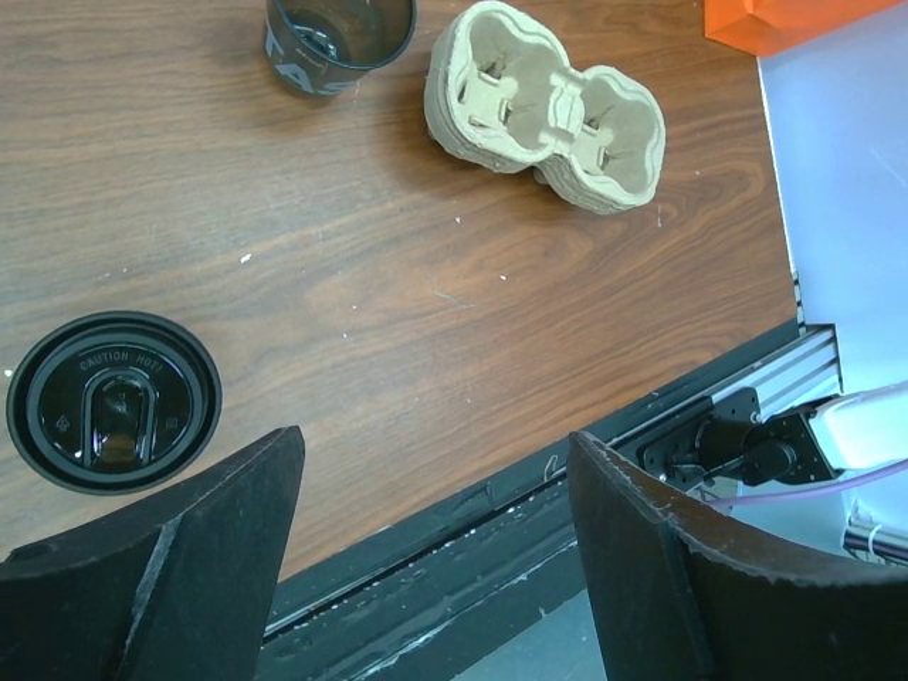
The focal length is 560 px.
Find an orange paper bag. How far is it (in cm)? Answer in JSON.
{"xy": [758, 27], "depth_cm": 58.4}
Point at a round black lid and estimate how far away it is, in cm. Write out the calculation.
Location: (115, 397)
Edge pixels: (114, 312), (114, 493)
Span in the image = 493 − 312 = 181 px
True span ≈ 8.5 cm
Depth = focal length × true span / span in the image = 560 × 8.5 / 181 = 26.3 cm
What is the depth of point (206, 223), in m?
0.37
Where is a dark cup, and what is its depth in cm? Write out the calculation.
Location: (351, 43)
Edge pixels: (266, 48), (403, 48)
Span in the image = 403 − 266 = 137 px
True span ≈ 9.0 cm
Depth = focal length × true span / span in the image = 560 × 9.0 / 137 = 36.8 cm
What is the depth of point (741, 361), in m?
0.66
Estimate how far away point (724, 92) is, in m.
0.64
